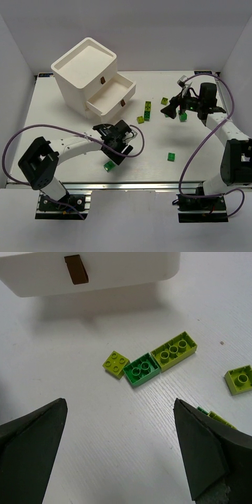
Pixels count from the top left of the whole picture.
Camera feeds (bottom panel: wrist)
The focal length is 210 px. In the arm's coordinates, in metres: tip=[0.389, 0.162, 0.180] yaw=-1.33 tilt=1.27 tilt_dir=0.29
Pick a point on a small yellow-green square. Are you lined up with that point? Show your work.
Small yellow-green square: at (116, 364)
Spot straight below the gripper: (142, 433)
Gap right in the image: about -0.037 m
Gap up in the image: about 0.103 m
Image right, in the arm's axes = (cos(yaw), sin(yaw)) = (cos(-1.33), sin(-1.33)) = (0.238, -0.971)
Image up, in the arm's axes = (-sin(yaw), cos(yaw)) = (0.971, 0.238)
Move = gap right * image right + gap up * image up = -0.037 * (0.238, -0.971) + 0.103 * (0.971, 0.238) = (0.091, 0.060) m
New position = tip + move = (0.389, 0.162) + (0.091, 0.060) = (0.480, 0.222) m
Distance to move = sqrt(0.091^2 + 0.060^2) = 0.109 m
Lined up (within 0.02 m)? 0.109 >= 0.02, so no
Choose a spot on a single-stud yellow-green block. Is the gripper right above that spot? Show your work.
Single-stud yellow-green block: at (241, 380)
Spot straight below the gripper: (142, 433)
Gap right in the image: about 0.145 m
Gap up in the image: about 0.069 m
Image right, in the arm's axes = (cos(yaw), sin(yaw)) = (cos(-1.33), sin(-1.33)) = (0.238, -0.971)
Image up, in the arm's axes = (-sin(yaw), cos(yaw)) = (0.971, 0.238)
Move = gap right * image right + gap up * image up = 0.145 * (0.238, -0.971) + 0.069 * (0.971, 0.238) = (0.102, -0.124) m
New position = tip + move = (0.389, 0.162) + (0.102, -0.124) = (0.491, 0.038) m
Distance to move = sqrt(0.102^2 + (-0.124)^2) = 0.161 m
Lined up (within 0.02 m)? 0.161 >= 0.02, so no
